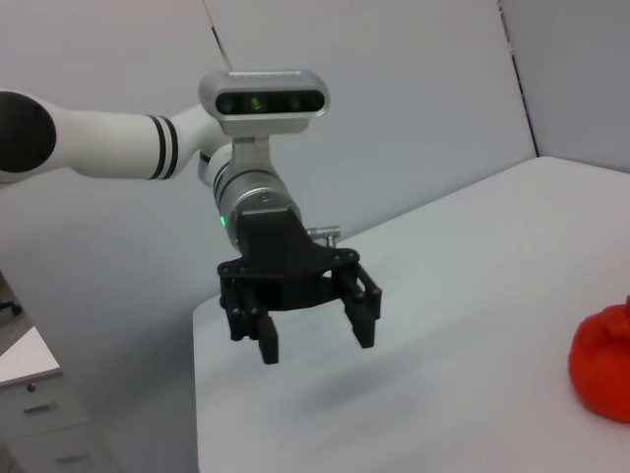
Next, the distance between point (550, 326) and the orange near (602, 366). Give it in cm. 12.6cm.
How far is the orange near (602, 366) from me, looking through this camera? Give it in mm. 407mm.
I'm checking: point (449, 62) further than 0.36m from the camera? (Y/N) Y.
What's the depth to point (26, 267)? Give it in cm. 82.7cm.
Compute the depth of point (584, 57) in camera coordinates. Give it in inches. 29.8in.
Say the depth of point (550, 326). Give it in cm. 53.2cm.
